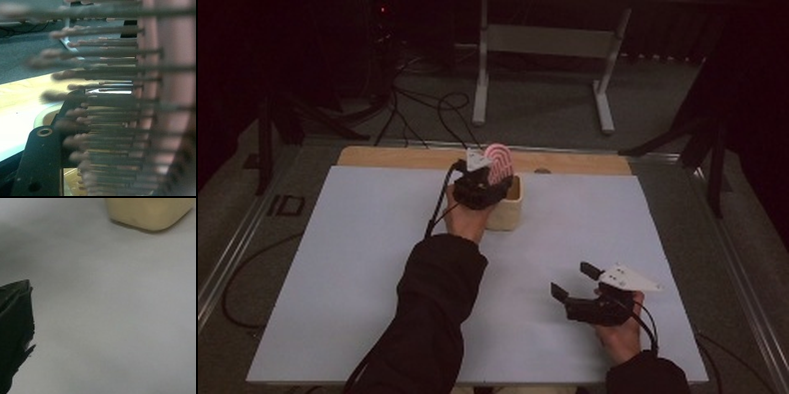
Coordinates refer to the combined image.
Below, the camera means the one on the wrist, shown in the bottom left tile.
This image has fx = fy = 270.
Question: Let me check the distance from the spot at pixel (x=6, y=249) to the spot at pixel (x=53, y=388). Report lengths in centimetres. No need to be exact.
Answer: Roughly 19 centimetres in a straight line.

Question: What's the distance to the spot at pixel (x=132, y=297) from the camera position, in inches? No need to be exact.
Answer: The spot at pixel (x=132, y=297) sits about 8 inches away.

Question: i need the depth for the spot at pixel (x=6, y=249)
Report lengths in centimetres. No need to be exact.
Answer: Around 30 centimetres.

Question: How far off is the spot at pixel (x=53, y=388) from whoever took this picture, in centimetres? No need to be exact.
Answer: I'd say 17 centimetres.

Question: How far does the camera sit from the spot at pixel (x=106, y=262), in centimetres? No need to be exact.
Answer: About 25 centimetres.

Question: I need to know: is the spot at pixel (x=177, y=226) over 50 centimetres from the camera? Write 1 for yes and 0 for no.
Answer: 0

